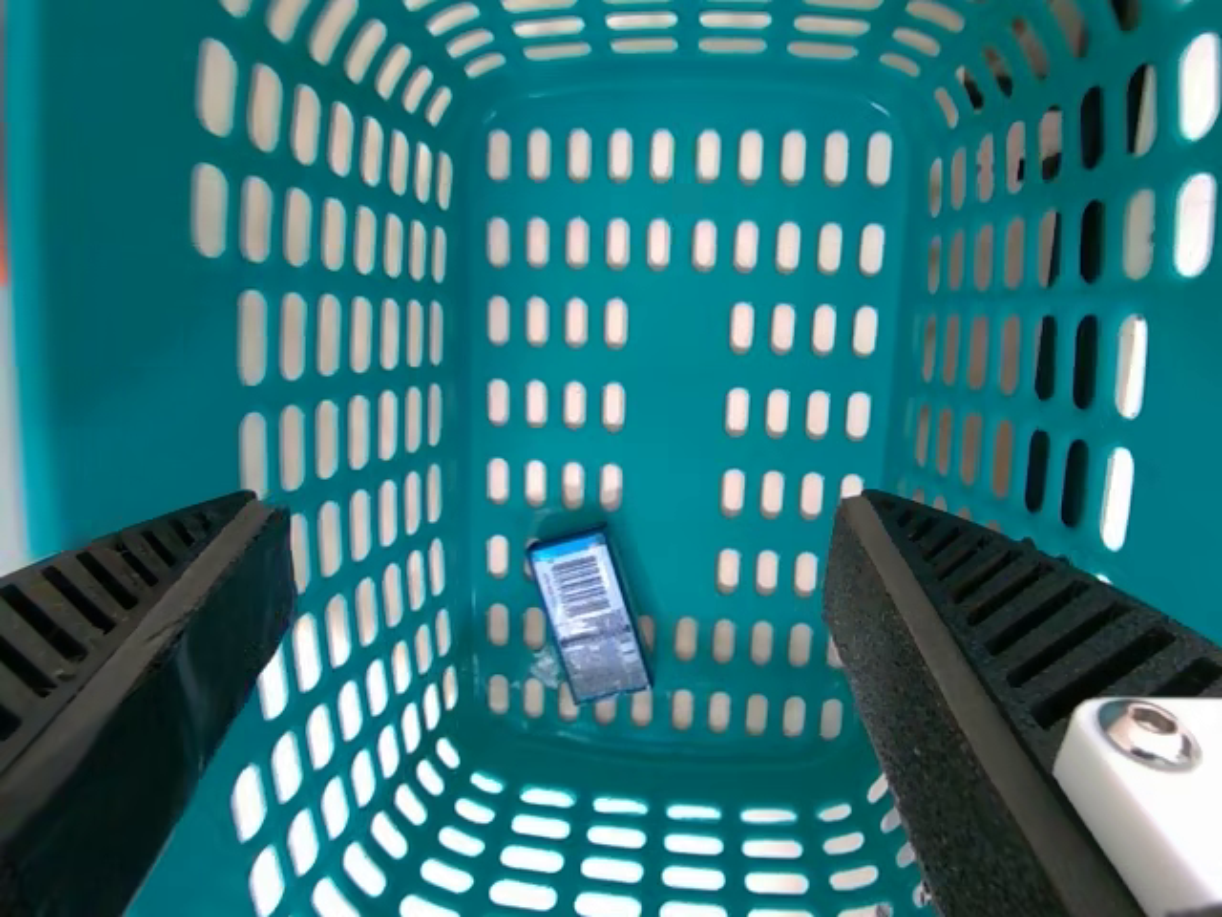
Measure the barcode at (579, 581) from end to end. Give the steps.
Physical span ≈ 2.5 cm
Endpoints: (574, 560), (587, 614)
Apparent span = √((587 − 574)² + (614 − 560)²) = 56 px
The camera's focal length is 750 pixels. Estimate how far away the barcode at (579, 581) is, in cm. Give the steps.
Depth = focal length × physical span ÷ apparent span = 750 × 2.5 ÷ 56 = 33.5 cm
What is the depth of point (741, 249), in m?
0.33
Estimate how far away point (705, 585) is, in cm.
35.2
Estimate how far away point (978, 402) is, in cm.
25.7
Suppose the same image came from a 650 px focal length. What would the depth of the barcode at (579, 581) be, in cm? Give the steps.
Depth = focal length × physical span ÷ apparent span = 650 × 2.5 ÷ 56 = 29.0 cm
